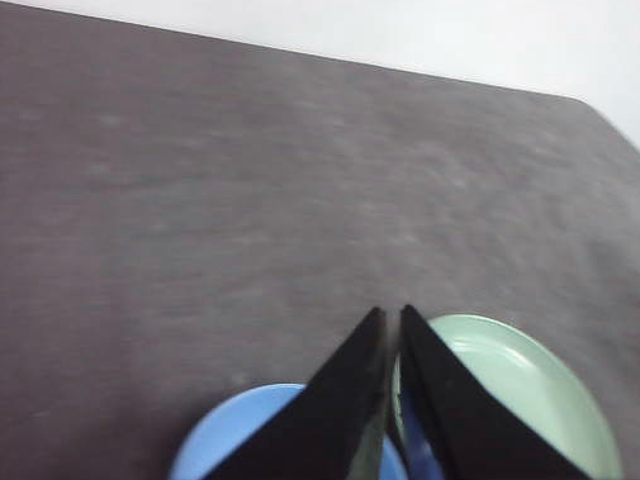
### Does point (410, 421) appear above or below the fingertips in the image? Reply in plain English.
Point (410, 421) appears below the fingertips in the image.

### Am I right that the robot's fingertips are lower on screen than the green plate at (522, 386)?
No.

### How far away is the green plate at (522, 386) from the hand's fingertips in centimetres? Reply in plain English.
43.6 cm from the fingertips.

